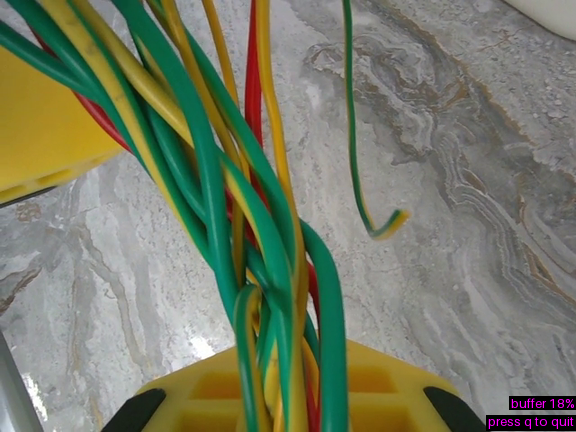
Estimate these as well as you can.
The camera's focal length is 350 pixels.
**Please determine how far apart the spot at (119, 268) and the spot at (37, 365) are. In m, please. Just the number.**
0.077

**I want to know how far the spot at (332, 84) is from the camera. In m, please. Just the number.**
0.220

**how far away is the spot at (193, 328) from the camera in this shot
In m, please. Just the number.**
0.197

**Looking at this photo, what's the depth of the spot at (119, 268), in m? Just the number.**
0.219

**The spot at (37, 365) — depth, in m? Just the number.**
0.213

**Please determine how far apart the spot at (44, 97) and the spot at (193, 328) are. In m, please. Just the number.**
0.140

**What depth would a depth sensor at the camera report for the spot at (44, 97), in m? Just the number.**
0.095

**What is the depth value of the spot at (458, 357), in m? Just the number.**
0.163

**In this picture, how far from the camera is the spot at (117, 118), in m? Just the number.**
0.058

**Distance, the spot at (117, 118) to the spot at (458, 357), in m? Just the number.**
0.172

